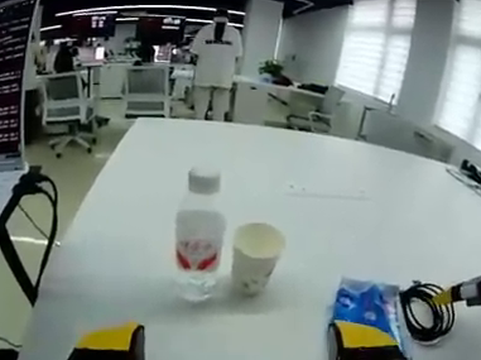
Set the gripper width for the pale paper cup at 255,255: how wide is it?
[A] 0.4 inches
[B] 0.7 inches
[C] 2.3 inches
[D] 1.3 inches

C

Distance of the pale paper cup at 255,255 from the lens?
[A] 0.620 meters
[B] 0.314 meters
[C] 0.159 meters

B

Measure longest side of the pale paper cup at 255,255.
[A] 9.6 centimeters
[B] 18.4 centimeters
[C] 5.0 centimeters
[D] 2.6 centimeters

A

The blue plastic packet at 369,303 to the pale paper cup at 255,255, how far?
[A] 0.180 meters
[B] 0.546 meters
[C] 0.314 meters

A

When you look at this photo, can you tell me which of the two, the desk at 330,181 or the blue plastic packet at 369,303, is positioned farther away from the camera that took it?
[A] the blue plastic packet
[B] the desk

B

